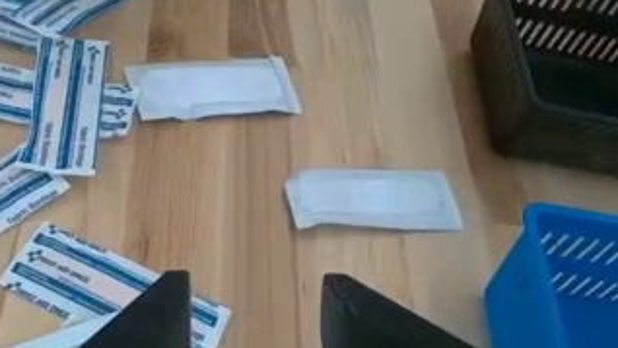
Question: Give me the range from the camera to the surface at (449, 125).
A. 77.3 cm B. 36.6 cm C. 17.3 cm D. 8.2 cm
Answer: B

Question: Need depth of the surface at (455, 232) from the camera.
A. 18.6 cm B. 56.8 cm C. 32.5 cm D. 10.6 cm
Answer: C

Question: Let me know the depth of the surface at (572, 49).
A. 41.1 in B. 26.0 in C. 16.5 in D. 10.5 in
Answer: C

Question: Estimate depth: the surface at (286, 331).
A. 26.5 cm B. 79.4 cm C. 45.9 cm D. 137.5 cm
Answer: A

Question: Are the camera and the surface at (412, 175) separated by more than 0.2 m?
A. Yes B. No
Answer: A

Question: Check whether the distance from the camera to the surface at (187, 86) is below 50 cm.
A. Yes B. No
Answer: A

